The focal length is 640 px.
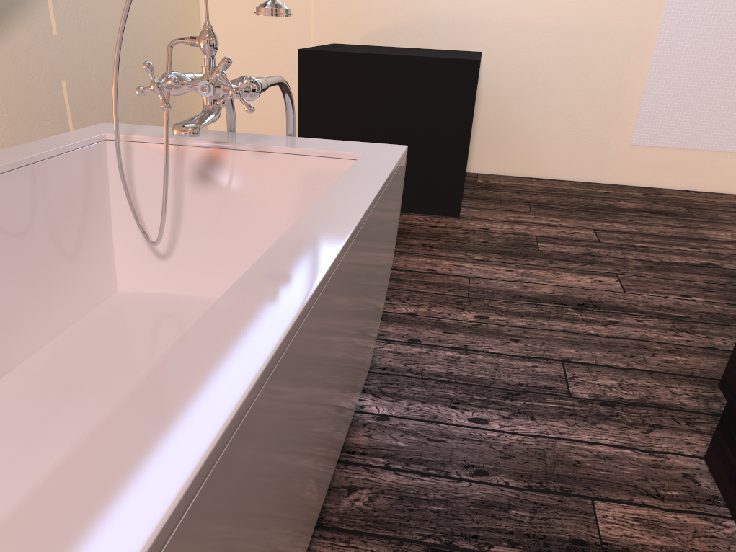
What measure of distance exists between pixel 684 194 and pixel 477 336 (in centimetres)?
264

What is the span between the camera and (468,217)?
3.35m

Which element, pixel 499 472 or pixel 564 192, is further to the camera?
pixel 564 192

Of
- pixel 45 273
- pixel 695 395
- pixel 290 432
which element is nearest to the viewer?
pixel 290 432

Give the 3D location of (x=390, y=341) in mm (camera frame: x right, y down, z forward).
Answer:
(71, 209, 2035)

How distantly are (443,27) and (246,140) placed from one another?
2883mm

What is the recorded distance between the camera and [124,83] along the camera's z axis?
343 cm

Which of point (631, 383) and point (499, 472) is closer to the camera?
point (499, 472)

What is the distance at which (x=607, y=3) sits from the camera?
3844 mm

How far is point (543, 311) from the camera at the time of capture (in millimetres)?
2298

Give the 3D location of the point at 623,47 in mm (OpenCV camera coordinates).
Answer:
(1544, -1379, 3912)

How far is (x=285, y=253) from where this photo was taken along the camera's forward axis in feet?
2.74

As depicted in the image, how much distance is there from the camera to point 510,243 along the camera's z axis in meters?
3.00

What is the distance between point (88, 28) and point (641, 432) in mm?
2954

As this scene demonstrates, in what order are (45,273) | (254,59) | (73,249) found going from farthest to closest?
1. (254,59)
2. (73,249)
3. (45,273)

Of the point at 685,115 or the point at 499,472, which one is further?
the point at 685,115

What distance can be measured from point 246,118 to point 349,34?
0.91 m

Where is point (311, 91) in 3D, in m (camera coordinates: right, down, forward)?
(-0.28, -0.92, 3.22)

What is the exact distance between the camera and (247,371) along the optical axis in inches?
22.0

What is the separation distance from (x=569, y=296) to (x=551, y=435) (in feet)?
3.09

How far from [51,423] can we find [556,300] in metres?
1.83

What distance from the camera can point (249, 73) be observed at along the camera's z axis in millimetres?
4357

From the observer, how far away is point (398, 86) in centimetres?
314
